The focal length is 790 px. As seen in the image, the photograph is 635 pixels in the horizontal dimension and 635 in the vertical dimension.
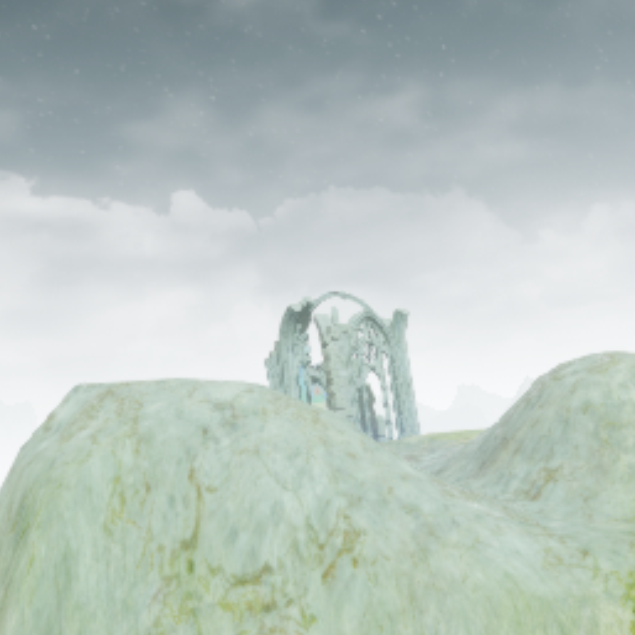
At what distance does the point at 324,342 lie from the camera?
50238mm

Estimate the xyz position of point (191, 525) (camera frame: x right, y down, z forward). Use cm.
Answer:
(-337, 526, 2174)

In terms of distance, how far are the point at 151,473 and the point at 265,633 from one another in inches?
208

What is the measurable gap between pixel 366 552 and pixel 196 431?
605 cm

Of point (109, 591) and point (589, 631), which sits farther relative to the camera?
point (109, 591)

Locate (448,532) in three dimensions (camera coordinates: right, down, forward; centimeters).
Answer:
(310, 506, 2064)

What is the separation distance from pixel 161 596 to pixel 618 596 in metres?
10.6

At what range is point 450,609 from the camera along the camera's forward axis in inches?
753

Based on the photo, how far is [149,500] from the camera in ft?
72.6

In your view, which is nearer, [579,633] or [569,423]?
[579,633]

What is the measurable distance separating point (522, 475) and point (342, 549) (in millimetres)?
7994

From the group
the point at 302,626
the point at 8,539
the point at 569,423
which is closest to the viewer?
the point at 302,626

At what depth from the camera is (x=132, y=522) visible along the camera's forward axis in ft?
71.7

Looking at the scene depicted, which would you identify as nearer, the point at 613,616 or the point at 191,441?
the point at 613,616

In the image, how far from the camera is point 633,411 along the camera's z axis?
83.2 feet

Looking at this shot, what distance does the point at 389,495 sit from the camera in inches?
853

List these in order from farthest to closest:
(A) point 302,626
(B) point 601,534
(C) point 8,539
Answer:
(C) point 8,539 > (B) point 601,534 > (A) point 302,626

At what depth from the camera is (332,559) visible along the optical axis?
2052cm

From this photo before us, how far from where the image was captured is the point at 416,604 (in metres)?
19.3

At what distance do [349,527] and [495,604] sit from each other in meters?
3.77

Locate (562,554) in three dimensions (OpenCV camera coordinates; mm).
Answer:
(5702, 5423, 20294)

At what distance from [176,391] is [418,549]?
9.02 metres

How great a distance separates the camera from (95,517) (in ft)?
71.8
